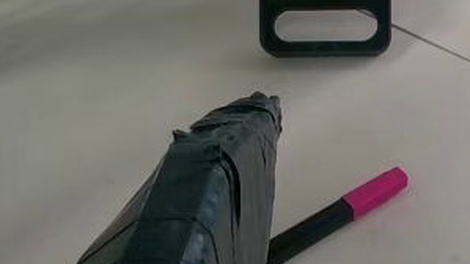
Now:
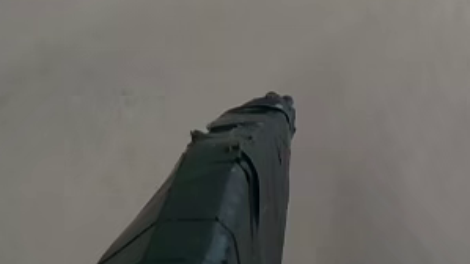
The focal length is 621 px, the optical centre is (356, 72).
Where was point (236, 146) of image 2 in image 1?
on the gripper
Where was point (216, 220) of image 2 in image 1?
on the gripper
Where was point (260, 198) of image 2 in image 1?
on the gripper
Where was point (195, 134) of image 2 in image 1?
on the gripper
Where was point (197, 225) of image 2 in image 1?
on the gripper
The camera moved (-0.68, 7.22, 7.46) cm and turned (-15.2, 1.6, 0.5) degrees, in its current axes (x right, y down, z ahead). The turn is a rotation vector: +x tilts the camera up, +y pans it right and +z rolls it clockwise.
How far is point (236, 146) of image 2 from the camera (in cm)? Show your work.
Same point in image 1: it moves with the camera, so can't triangulate
Estimated depth ≈ 7.5 cm
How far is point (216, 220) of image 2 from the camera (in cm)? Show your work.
Same point in image 1: it moves with the camera, so can't triangulate
Estimated depth ≈ 6.5 cm
